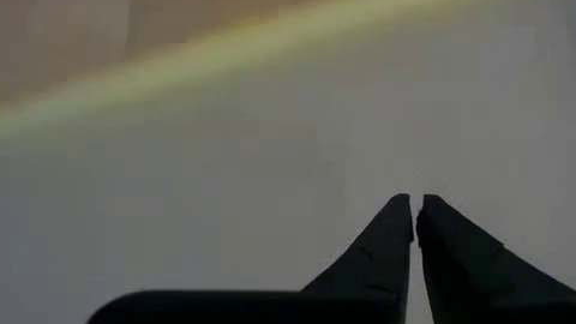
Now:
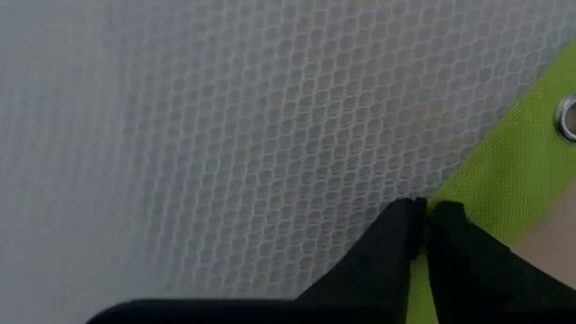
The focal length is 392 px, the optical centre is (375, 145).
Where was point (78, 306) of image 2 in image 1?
out of view
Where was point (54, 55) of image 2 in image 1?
out of view
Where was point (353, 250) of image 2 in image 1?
on the gripper
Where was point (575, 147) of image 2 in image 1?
out of view
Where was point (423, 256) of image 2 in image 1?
on the gripper
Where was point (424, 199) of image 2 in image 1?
on the gripper
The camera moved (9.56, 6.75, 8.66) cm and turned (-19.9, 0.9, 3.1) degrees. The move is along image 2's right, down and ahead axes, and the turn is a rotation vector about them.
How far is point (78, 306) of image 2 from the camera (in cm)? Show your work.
Same point in image 1: out of view, so can't triangulate
Depth by eye: about 9.6 cm
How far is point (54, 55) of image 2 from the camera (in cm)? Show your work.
Same point in image 1: out of view, so can't triangulate
Depth by eye: about 9.0 cm
